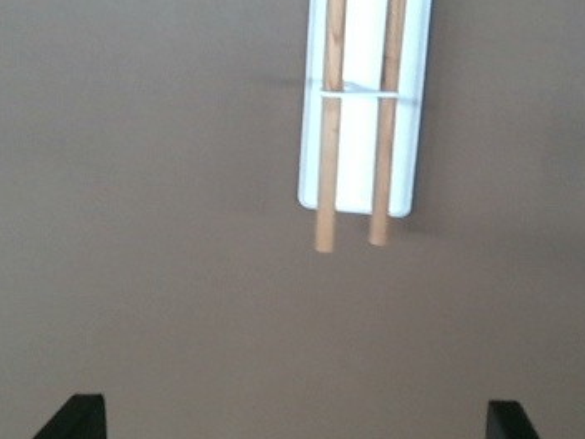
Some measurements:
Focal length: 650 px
the spot at (521,75) → the spot at (32,10) length (inches)	18
dist the spot at (230,245) to the spot at (417,315) (inches)	8
the spot at (526,355) camera range (inches)	25
lens-to-spot at (324,117) distance (inches)	18
the spot at (417,315) depth (from camera) (inches)	25
measured depth of the spot at (521,75) (inches)	22
measured depth of the spot at (158,389) (inches)	28
